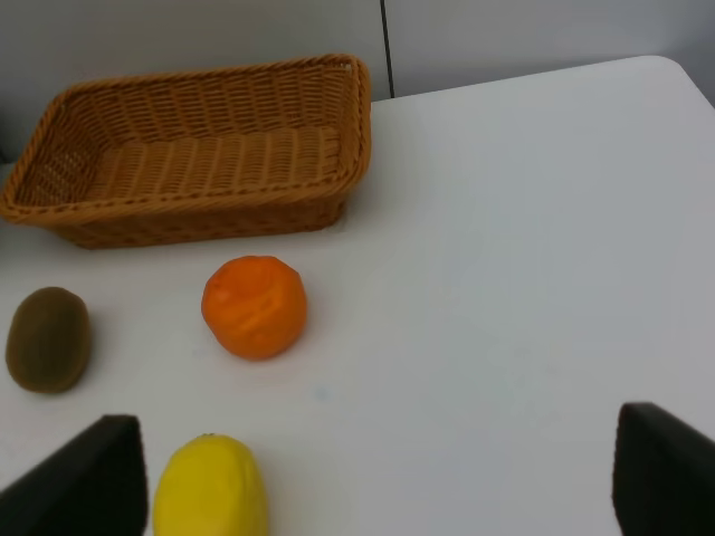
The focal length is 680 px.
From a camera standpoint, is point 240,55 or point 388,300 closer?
point 388,300

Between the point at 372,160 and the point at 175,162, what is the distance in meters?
0.189

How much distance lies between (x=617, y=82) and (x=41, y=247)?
0.552 meters

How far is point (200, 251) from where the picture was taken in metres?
0.561

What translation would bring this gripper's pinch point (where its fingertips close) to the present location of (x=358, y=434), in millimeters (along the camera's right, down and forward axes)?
(-4, 74, 308)

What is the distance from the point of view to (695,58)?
718 mm

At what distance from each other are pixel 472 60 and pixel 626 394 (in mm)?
412

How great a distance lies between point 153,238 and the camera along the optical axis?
0.559 metres

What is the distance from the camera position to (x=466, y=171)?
0.597 metres

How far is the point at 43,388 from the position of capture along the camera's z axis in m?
0.460

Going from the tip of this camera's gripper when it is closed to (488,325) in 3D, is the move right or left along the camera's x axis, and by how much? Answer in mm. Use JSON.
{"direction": "right", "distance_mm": 88}

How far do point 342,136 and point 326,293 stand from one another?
17.3 centimetres

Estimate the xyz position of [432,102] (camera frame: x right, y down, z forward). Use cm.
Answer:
(7.2, -16.6, 67.8)

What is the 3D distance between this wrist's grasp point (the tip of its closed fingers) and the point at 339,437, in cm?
31.8

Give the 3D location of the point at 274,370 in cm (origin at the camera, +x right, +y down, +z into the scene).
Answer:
(-5.9, 7.0, 46.9)

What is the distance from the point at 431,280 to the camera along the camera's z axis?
20.13 inches

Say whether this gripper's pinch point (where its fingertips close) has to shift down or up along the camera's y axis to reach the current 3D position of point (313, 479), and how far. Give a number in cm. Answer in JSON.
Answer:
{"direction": "down", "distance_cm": 9.7}

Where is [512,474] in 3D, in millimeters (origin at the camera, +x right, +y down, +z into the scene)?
(89, 120, 401)

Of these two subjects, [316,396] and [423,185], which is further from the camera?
[423,185]

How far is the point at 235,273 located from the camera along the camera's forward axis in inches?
18.15

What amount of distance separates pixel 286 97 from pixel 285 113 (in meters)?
0.017

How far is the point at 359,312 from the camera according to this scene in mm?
497

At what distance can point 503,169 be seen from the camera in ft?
1.948

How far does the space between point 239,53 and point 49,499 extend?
65.6 cm

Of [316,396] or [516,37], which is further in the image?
[516,37]
